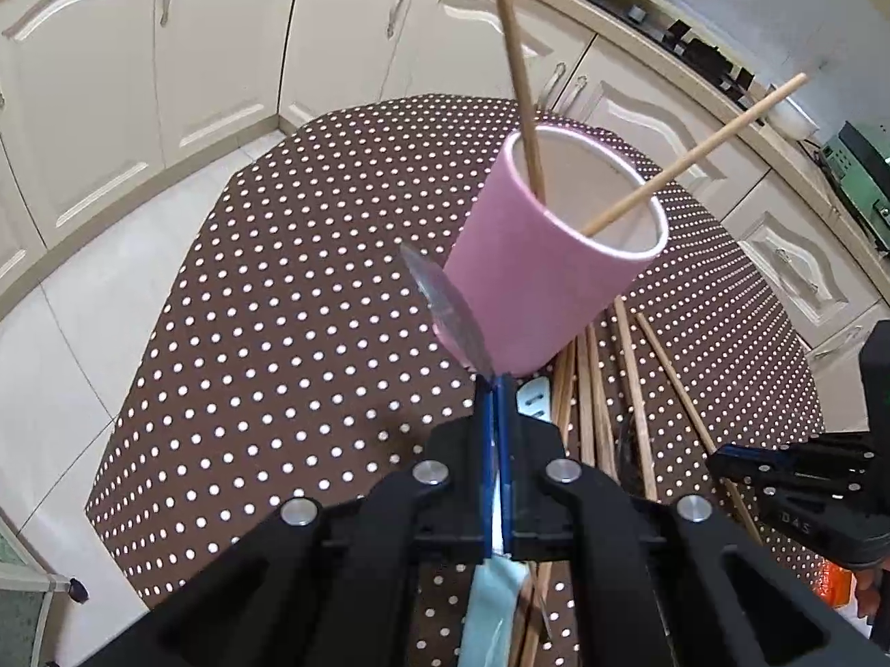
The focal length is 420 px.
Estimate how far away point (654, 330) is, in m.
0.295
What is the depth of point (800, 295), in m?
0.724
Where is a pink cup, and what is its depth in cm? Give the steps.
Location: (521, 264)
Endpoints: (486, 183), (602, 310)
Size in pixels = √((602 − 486)² + (310 − 183)²) = 172 px
Physical size ≈ 7.2 cm
Distance from the camera = focal length × physical size / size in pixels = 420 × 7.2 / 172 = 17.6 cm
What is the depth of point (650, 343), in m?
0.284
